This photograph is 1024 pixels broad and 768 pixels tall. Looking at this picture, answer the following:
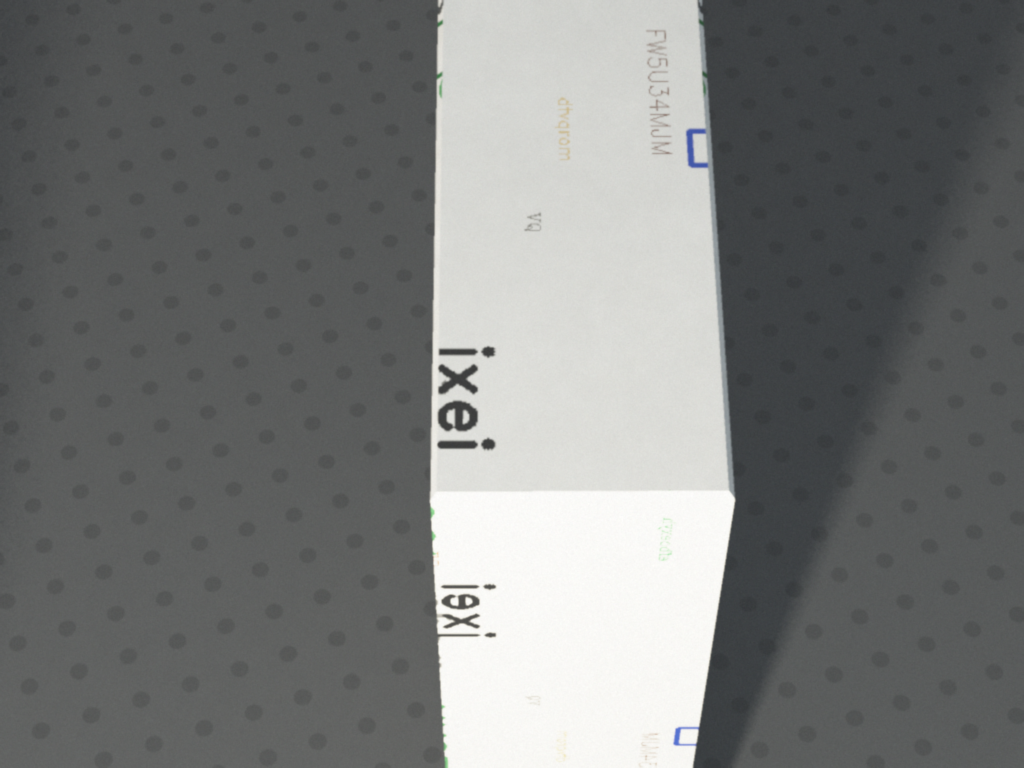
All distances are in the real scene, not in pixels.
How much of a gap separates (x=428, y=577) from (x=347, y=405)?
0.047 m

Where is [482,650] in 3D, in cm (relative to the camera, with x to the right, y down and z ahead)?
(-0.4, 4.0, 35.5)

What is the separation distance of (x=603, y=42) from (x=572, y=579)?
0.276 feet

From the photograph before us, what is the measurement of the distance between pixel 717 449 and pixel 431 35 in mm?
284

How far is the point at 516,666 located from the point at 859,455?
177 mm

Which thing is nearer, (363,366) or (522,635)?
(522,635)

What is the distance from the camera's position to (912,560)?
50.2 cm

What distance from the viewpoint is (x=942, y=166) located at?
0.561m

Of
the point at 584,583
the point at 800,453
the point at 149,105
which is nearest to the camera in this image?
the point at 584,583

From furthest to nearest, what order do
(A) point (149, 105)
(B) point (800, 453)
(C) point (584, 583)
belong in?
(A) point (149, 105), (B) point (800, 453), (C) point (584, 583)

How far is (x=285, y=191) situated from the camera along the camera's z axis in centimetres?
55.6

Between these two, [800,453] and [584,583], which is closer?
[584,583]

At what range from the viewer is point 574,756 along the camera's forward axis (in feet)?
1.270

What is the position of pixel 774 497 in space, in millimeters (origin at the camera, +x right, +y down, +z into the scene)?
(57, 25, 511)

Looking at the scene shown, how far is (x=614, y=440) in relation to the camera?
1.054 ft

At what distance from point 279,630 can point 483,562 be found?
0.170 meters

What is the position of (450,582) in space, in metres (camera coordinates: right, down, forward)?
(-0.009, 0.028, 0.336)

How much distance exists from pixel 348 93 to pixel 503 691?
241mm

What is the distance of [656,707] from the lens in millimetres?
372

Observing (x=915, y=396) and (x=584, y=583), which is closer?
(x=584, y=583)

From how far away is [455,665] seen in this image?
0.359m

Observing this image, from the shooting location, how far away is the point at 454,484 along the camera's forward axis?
31.7 cm

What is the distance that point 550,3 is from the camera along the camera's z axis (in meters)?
0.365
